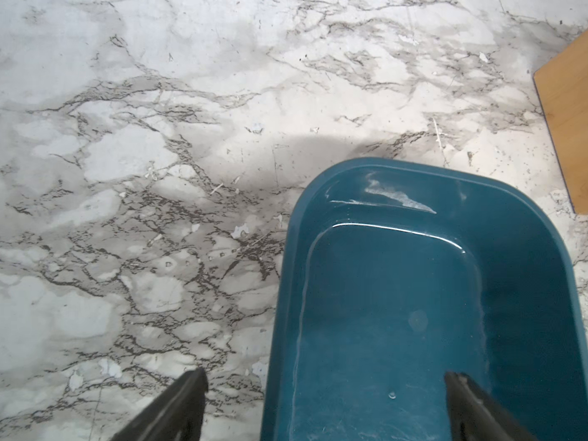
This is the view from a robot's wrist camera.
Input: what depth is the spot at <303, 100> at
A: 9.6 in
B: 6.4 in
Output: A
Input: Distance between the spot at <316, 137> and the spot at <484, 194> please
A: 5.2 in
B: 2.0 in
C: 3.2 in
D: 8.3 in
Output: A
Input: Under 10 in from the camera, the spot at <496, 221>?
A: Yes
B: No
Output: A
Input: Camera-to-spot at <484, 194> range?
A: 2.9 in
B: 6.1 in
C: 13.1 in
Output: B
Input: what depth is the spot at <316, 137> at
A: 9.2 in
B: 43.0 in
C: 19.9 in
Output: A
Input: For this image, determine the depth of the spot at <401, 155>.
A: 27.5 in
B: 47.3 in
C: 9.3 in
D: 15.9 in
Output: C
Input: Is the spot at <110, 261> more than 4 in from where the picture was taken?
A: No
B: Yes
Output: B
